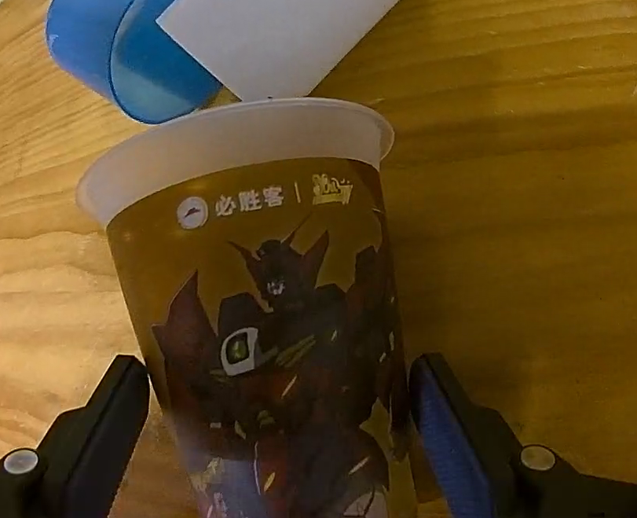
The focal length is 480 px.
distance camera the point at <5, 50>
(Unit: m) roughly 0.339 metres
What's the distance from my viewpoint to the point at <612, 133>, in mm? roughly 134 millimetres
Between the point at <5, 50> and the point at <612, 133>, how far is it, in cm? roughly 45.2 centimetres
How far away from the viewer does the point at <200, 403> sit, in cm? roughly 9.8 centimetres
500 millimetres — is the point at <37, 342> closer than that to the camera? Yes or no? yes
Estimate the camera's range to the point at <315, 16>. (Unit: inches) roughly 5.7 inches
